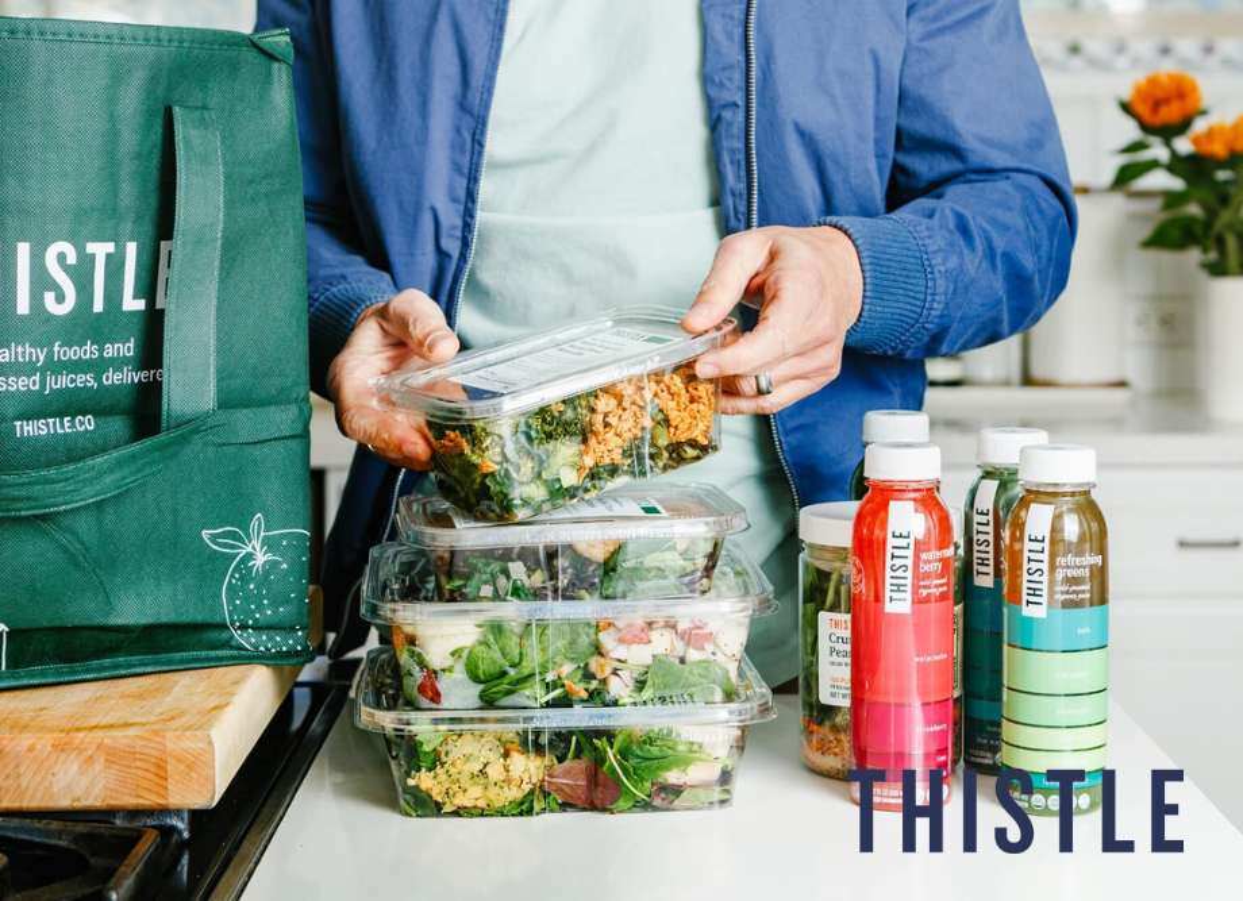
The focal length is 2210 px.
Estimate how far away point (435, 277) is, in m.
1.379
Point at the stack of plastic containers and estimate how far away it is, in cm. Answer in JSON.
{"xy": [566, 586], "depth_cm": 110.3}
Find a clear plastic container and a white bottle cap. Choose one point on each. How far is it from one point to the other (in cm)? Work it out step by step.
Clear plastic container: pixel (555, 750), depth: about 110.8 cm
White bottle cap: pixel (1057, 465), depth: about 105.2 cm
Offset in the image plane: about 28.0 cm
Depth offset = 110.8 - 105.2 = 5.6 cm
Distance = sqrt(offset in the image plane^2 + depth offset^2) = sqrt(28.0^2 + 5.6^2) = 28.6 cm
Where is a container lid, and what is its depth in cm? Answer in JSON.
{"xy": [407, 720], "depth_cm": 108.7}
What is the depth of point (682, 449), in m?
1.151
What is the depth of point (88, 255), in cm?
108.0
